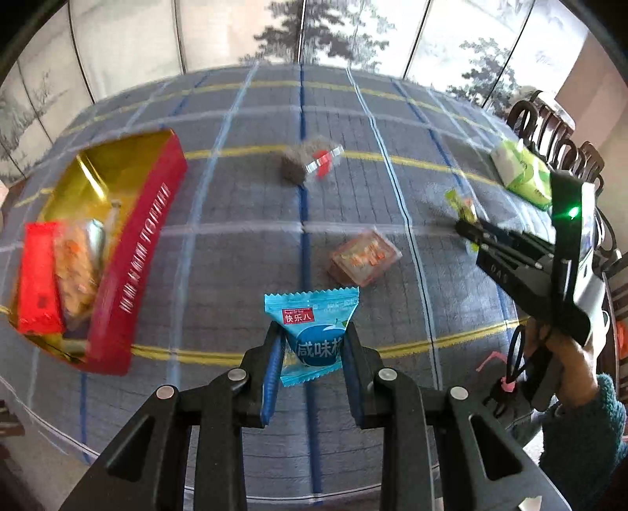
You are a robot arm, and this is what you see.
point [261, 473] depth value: 12 cm
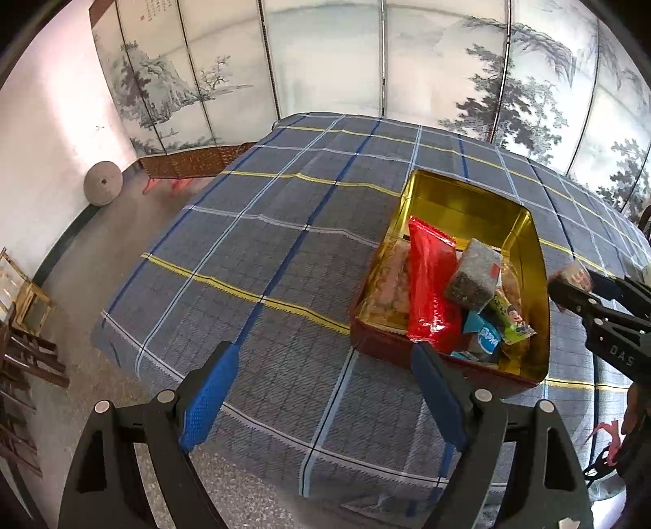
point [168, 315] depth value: 24 cm
